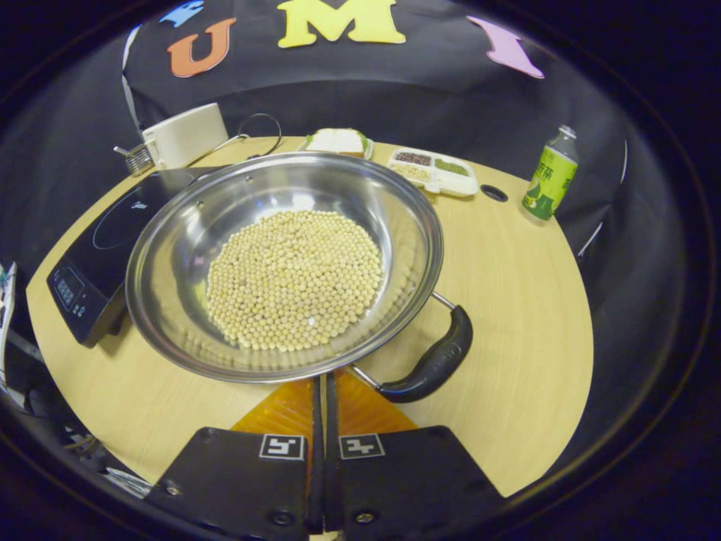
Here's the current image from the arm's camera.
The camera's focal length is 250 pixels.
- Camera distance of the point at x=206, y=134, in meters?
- The camera is 0.439 meters from the point at x=206, y=134.
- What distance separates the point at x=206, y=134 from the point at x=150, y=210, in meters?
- They're about 0.375 meters apart.
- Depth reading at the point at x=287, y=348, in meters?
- The point at x=287, y=348 sits about 0.168 meters away.
